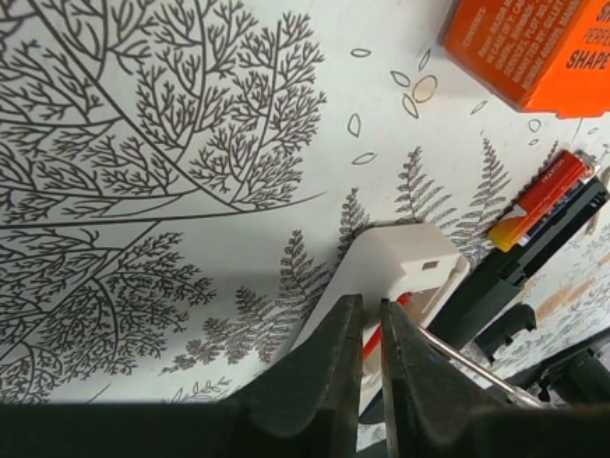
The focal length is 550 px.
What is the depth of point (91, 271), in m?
0.105
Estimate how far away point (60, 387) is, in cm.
12.5
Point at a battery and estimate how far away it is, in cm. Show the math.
Position in the image: (568, 169)
Edge pixels: (495, 245), (585, 155)
Span in pixels = √((585 − 495)² + (245 − 155)²) = 127 px
Actual span ≈ 4.6 cm
Distance = focal length × actual span / span in pixels = 550 × 4.6 / 127 = 19.9 cm
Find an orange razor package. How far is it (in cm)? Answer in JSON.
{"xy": [599, 7], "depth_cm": 9.9}
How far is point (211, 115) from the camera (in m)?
0.096
